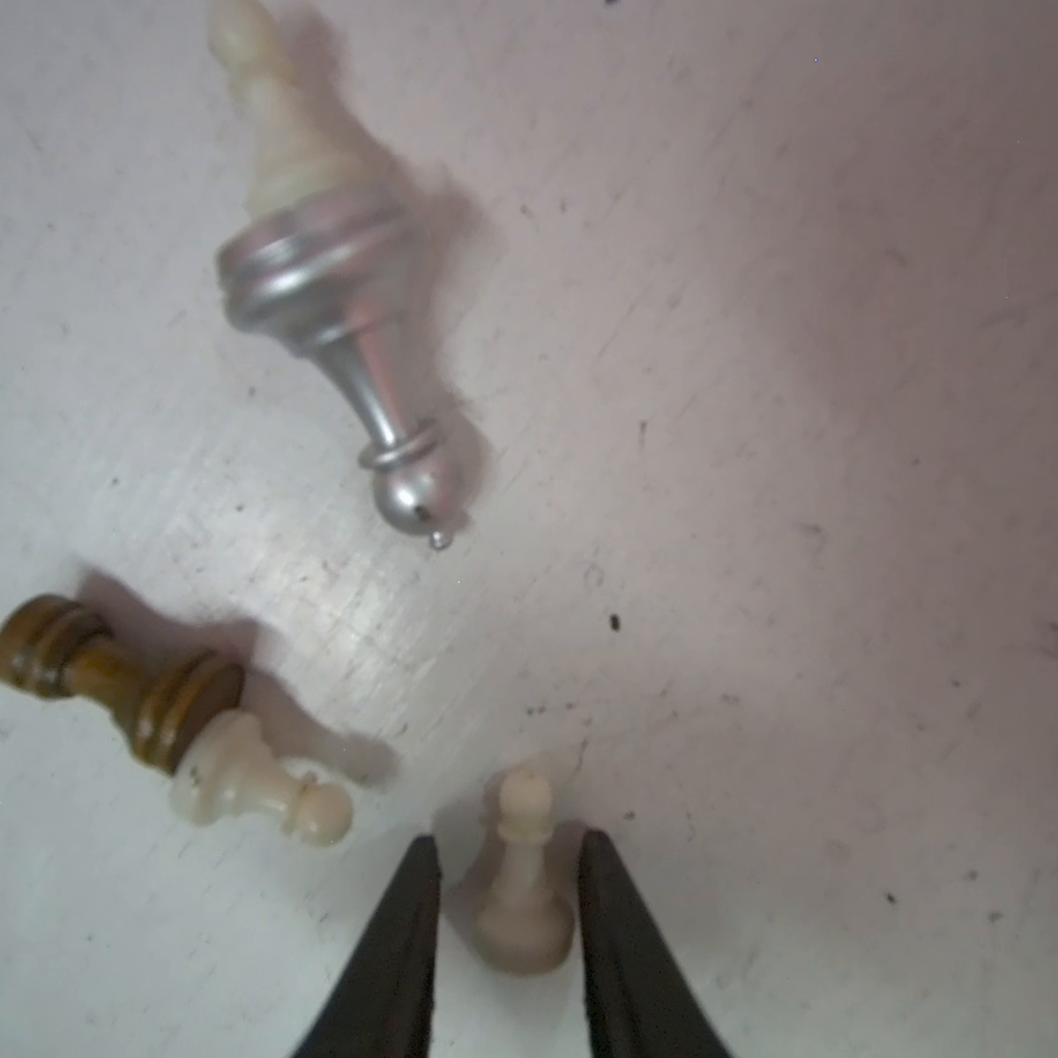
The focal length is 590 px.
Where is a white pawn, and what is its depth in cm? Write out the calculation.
Position in the image: (233, 780)
Opposite edges: (191, 745), (314, 845)
Size in the image = √((314 − 191)² + (845 − 745)²) = 159 px
True size ≈ 2.2 cm
Depth = focal length × true size / size in the image = 590 × 2.2 / 159 = 8.2 cm
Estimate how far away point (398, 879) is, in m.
0.08
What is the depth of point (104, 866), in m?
0.10
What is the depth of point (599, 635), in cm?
9.2
